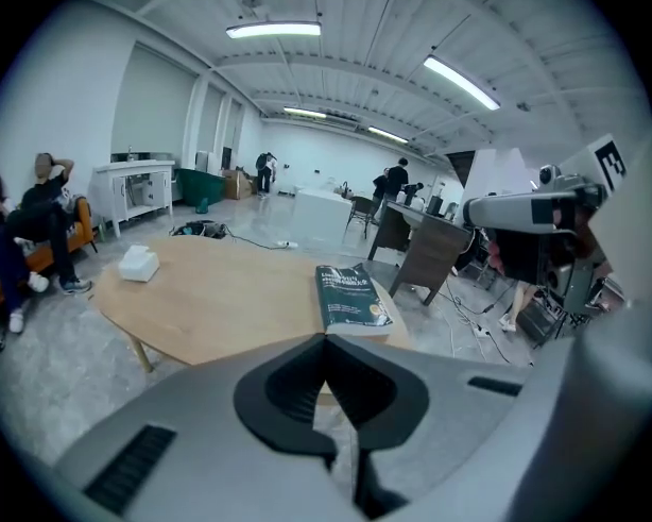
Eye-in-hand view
Compute the norm of the vector from the tabletop located at [221, 296] to the book located at [352, 298]. Answer: 1.2 feet
How far from the point at [232, 214] is the point at [287, 317]? Answer: 8.5 feet
How far back from the lens is the tabletop located at [221, 296]? Answer: 1.2 feet
need distance the point at [432, 285] to the point at [243, 144] Answer: 17.9 feet
